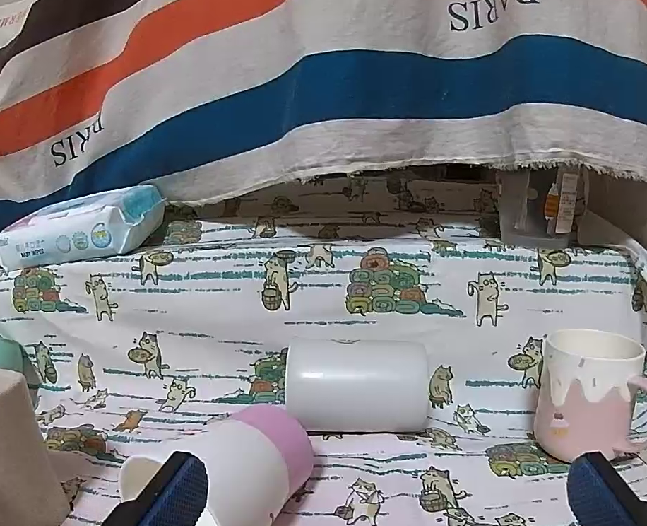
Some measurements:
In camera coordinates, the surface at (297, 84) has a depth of 37.4 cm.
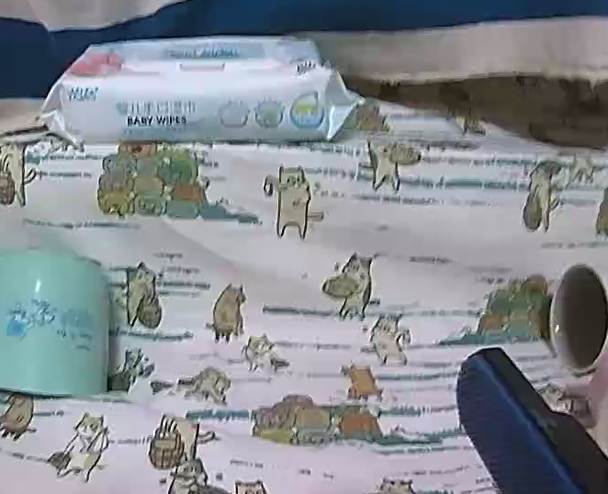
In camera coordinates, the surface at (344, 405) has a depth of 35.3 cm.
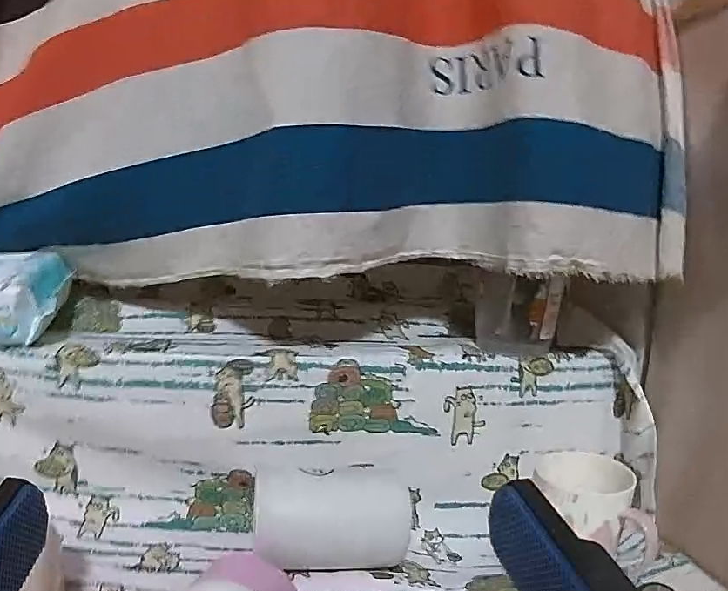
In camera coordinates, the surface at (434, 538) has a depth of 44.5 cm.
